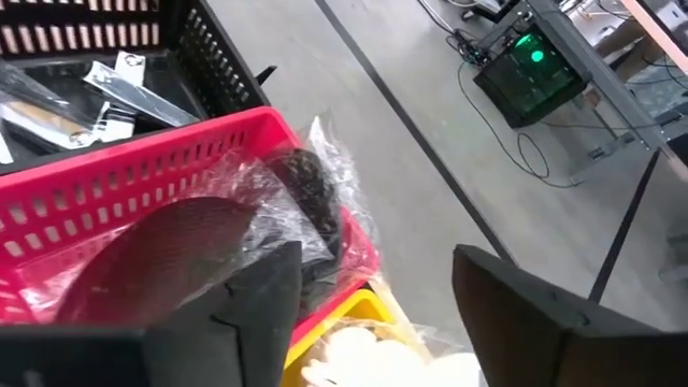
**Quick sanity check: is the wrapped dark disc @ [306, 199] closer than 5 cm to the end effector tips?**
Nope.

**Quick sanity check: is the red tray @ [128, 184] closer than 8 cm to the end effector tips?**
Nope.

